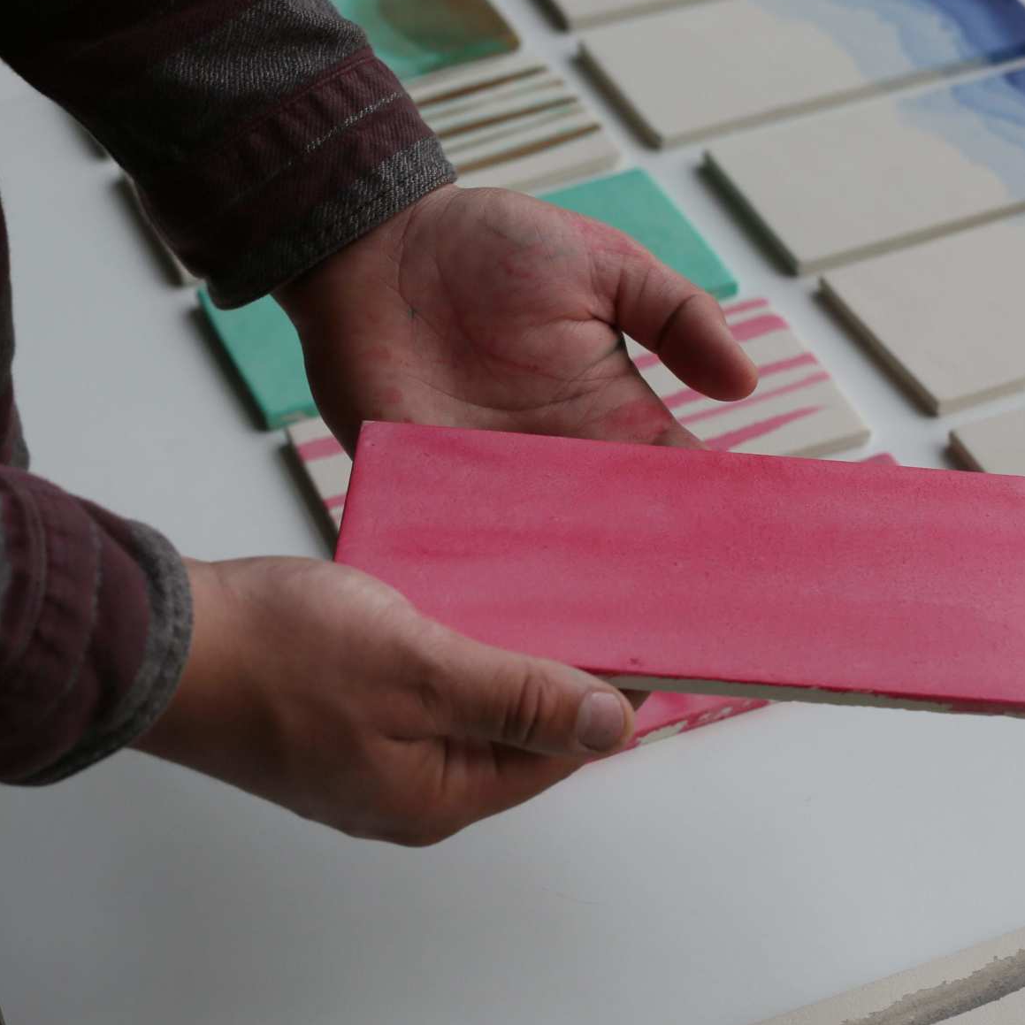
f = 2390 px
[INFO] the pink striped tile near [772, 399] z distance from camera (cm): 73
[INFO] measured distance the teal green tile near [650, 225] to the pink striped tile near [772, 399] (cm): 10
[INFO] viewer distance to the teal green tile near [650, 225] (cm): 80
